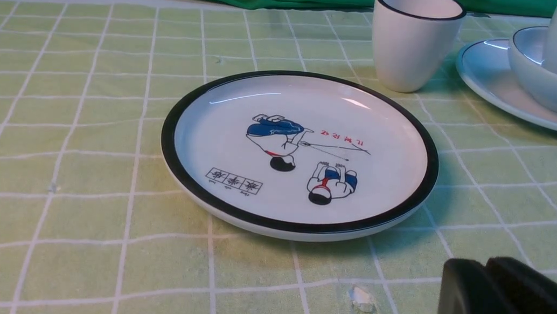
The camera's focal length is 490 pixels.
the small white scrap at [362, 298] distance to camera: 25.8cm
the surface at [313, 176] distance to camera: 32.8cm
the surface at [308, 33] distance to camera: 53.2cm
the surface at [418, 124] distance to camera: 36.1cm
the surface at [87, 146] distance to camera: 34.2cm
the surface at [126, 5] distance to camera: 54.9cm
